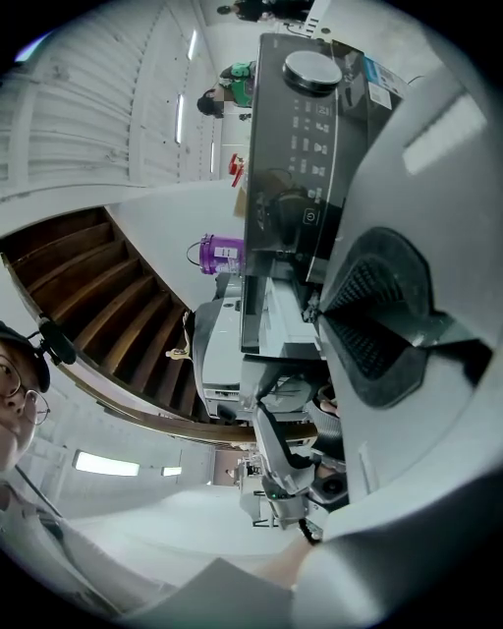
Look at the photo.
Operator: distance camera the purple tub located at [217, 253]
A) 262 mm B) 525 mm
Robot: B)
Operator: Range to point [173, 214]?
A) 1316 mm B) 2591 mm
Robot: A)
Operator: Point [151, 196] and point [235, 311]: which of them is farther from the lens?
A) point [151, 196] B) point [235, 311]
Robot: A)
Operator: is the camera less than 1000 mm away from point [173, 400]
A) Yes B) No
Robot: B)
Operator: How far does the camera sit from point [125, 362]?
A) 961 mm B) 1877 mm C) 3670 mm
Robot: A)
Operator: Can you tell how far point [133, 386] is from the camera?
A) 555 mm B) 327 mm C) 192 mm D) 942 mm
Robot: D)
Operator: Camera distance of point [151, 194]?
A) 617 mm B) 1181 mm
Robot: B)
